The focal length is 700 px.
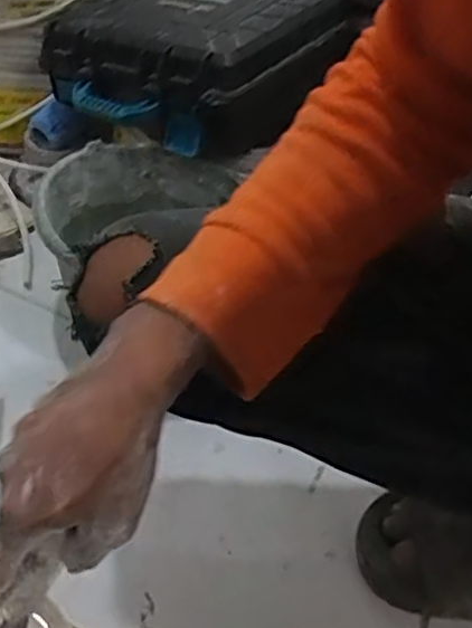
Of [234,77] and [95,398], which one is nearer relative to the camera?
[95,398]

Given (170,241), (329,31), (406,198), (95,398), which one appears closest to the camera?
(95,398)

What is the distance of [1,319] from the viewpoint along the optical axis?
80.9 cm

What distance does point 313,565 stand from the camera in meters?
0.688

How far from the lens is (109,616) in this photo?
0.608 meters

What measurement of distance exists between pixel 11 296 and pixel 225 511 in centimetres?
36.1

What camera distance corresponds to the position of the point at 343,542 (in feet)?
2.309

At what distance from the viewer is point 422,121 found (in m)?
0.380

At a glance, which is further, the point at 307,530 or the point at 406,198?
the point at 307,530

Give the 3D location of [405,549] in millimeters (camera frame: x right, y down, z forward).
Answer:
(146, 206, 677)

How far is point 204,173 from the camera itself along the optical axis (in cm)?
84.5

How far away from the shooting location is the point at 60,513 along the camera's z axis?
35.4 cm

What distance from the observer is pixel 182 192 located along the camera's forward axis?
0.856 metres

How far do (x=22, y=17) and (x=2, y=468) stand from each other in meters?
0.740

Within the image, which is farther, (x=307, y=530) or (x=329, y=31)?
(x=329, y=31)

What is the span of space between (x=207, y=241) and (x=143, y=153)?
48.9 centimetres

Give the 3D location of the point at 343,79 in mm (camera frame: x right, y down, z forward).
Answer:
(60, -134, 400)

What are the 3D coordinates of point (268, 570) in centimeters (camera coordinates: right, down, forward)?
(2.6, 23.2, 68.0)

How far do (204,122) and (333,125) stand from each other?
39.5cm

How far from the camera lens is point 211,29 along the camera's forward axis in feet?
2.553

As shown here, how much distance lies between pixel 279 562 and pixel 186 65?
1.672ft

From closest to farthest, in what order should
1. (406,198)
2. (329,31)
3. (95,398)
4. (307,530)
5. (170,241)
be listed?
(95,398)
(406,198)
(170,241)
(307,530)
(329,31)

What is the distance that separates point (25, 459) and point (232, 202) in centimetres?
17.8
